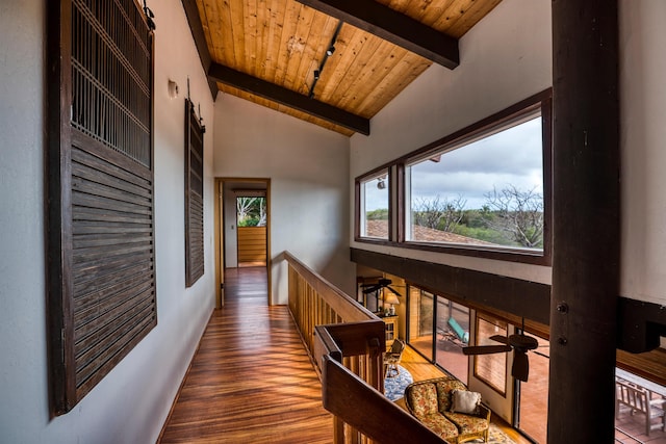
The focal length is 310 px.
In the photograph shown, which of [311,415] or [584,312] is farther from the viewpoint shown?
[311,415]

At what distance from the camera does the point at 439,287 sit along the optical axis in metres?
3.52

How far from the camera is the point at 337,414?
82 cm

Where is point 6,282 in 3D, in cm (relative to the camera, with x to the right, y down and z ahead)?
(-86, 16, 83)

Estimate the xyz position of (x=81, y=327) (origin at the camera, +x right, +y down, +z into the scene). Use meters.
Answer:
(-0.93, 0.39, 1.16)

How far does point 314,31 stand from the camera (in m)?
3.52

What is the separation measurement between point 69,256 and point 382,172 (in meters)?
4.45

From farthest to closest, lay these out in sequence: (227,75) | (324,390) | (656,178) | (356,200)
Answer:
(356,200)
(227,75)
(656,178)
(324,390)

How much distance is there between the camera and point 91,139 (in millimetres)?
1233

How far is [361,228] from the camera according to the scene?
607cm

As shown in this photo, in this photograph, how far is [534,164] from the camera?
258 centimetres

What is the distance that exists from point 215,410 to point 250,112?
495cm

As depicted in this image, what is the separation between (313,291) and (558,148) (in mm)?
2244

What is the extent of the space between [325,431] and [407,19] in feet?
11.8

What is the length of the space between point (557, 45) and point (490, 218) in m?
1.81

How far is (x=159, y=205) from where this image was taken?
222 cm

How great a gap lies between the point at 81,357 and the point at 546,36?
3.20 metres

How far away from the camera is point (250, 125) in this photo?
19.1 ft

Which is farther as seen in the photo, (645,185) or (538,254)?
(538,254)

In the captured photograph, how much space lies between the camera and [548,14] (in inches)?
85.8

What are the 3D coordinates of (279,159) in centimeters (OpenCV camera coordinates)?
(-102, -119, 597)

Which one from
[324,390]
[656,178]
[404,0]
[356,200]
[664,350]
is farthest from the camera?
[356,200]

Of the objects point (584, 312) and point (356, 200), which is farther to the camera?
point (356, 200)
